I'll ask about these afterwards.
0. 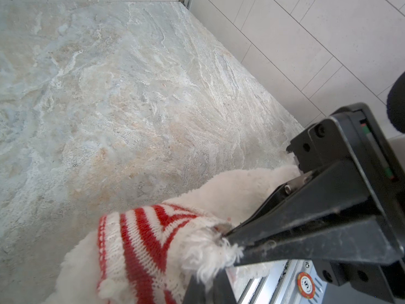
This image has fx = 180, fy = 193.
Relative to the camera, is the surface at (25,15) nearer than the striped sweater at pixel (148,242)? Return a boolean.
False
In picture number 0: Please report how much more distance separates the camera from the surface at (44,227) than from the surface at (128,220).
12.0 cm.
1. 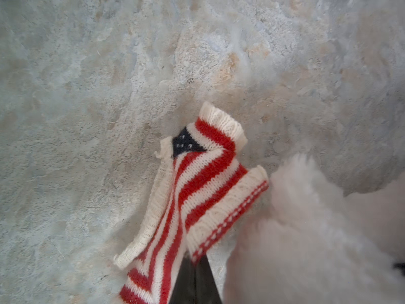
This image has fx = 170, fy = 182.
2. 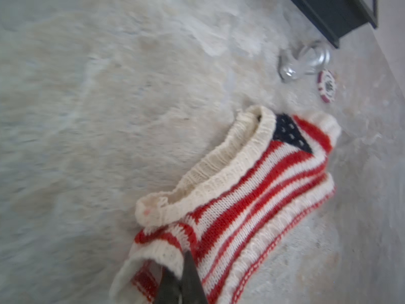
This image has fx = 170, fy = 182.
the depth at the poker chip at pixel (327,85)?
24.5 cm.
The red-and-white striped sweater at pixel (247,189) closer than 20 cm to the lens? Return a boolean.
True
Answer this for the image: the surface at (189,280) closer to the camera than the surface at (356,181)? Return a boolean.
True
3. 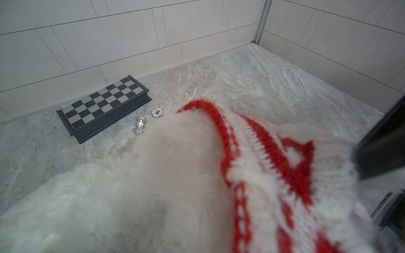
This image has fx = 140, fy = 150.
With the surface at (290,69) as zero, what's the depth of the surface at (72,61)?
-15.4 cm.
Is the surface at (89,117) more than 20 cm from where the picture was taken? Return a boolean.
True
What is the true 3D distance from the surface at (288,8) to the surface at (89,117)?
89.3 cm.
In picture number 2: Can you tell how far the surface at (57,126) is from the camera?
8.0 cm.
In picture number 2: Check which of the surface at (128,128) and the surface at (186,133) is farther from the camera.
The surface at (186,133).
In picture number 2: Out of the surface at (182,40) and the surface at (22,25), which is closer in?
The surface at (22,25).
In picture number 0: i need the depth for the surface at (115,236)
11.1 cm.
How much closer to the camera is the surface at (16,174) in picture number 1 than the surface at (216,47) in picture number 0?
50.9 cm.
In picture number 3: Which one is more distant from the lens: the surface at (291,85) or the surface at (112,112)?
The surface at (291,85).
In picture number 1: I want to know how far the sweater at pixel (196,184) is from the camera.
10.6 cm.
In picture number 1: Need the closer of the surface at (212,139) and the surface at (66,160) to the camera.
The surface at (212,139).
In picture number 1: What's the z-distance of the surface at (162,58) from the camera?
16.6 cm.
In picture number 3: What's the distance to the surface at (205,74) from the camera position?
59.8 cm.
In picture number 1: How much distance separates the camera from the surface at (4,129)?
15.0 cm.
